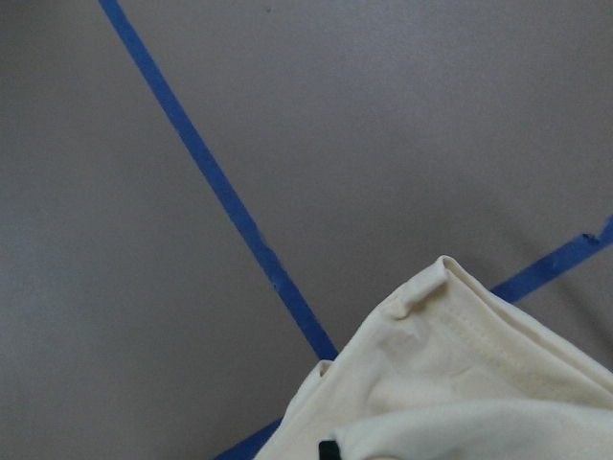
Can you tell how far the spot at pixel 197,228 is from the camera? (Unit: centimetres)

24 cm

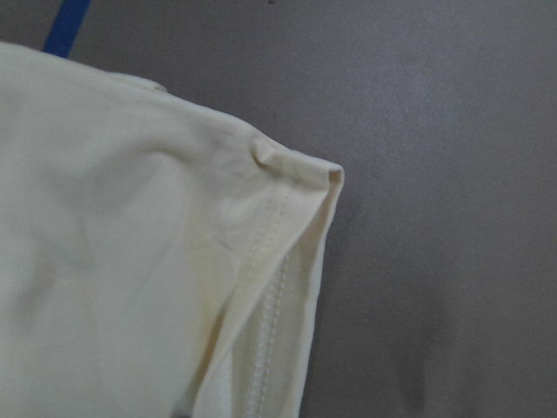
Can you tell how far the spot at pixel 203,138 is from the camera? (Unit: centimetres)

14 cm

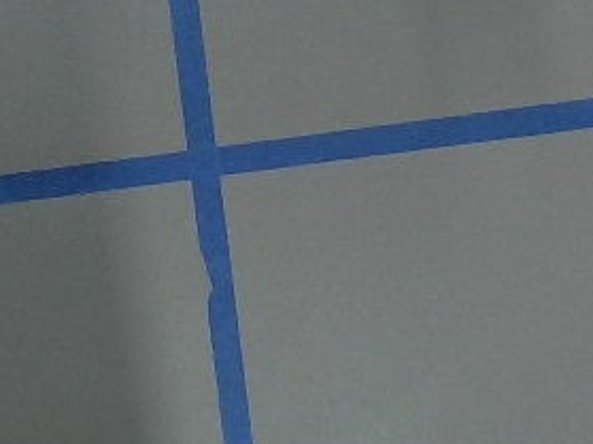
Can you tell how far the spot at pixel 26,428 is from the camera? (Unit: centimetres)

34 cm

